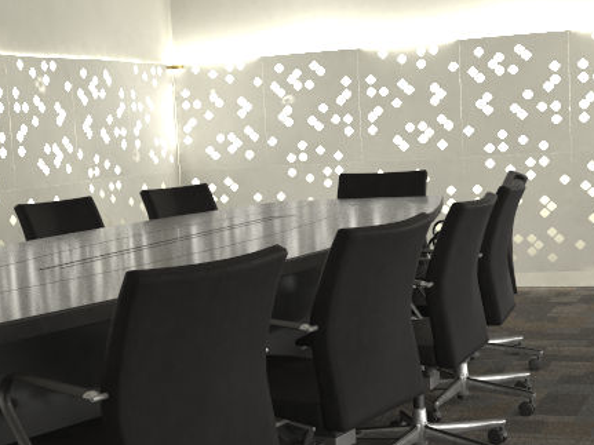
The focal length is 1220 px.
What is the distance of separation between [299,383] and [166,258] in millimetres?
570

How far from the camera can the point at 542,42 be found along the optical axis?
6.73 meters

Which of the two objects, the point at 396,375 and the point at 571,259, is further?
the point at 571,259

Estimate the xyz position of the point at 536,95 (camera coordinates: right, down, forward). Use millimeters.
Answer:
(1306, -687, 6779)

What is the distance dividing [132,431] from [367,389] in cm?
81

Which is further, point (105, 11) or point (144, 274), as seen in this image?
point (105, 11)

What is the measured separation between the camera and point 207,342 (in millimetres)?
2158

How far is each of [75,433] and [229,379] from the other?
392mm

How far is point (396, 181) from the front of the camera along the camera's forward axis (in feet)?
18.3

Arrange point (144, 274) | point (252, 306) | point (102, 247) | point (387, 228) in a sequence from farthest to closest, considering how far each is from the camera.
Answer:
point (102, 247)
point (387, 228)
point (252, 306)
point (144, 274)

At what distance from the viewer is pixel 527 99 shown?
268 inches

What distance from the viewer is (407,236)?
2776 mm

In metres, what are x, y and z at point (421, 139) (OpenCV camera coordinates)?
(0.72, -0.48, 7.18)

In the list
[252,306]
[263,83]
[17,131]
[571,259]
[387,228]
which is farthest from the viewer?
[263,83]

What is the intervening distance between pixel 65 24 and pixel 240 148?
1401 mm

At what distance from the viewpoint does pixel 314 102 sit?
23.8 feet

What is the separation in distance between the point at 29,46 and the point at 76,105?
1.43ft

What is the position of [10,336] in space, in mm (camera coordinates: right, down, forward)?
(-520, 207, 2192)

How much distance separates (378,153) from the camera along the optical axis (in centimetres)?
712

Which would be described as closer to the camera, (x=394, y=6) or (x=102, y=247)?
(x=102, y=247)

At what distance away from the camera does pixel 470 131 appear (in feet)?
23.2

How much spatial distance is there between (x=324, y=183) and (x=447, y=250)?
4.19 m

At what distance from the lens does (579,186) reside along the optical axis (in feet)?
22.1
